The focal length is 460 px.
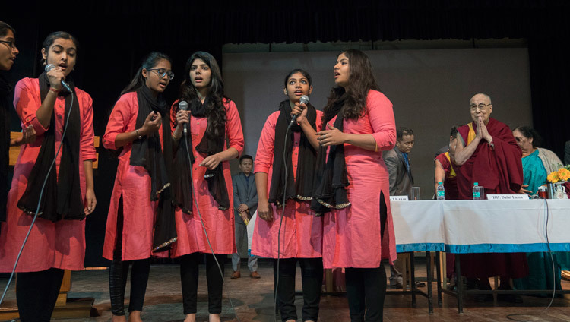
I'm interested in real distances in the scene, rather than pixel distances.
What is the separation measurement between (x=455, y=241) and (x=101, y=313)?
237 centimetres

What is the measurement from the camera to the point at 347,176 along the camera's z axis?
2045 millimetres

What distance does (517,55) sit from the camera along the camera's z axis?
24.3 feet

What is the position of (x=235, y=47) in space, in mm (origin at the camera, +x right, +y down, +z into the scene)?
(-811, -1879, 7535)

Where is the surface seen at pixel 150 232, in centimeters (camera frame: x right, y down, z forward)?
(-68, 36, 230)

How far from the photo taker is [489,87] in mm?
7312

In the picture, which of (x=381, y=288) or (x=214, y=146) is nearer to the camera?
(x=381, y=288)

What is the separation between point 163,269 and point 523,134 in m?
4.72

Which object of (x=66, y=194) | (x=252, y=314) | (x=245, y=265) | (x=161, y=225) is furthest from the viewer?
(x=245, y=265)

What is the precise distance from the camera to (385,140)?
198 centimetres

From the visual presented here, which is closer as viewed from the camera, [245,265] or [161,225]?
[161,225]

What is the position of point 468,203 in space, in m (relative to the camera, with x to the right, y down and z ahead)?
(1.20, 0.28, 2.98)

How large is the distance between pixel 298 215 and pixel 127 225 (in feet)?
2.83

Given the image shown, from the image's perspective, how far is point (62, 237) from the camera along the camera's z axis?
1942mm

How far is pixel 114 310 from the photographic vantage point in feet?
7.40

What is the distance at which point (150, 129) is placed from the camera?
7.54 feet

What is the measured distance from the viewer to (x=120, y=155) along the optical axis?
94.4 inches

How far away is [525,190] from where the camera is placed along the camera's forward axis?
3846mm

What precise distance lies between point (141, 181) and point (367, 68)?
1.26 metres

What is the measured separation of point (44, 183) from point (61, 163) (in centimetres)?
14

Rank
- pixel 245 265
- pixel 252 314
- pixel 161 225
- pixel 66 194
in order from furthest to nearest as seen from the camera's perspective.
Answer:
1. pixel 245 265
2. pixel 252 314
3. pixel 161 225
4. pixel 66 194

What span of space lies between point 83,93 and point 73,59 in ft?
0.56

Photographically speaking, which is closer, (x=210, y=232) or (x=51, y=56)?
(x=51, y=56)
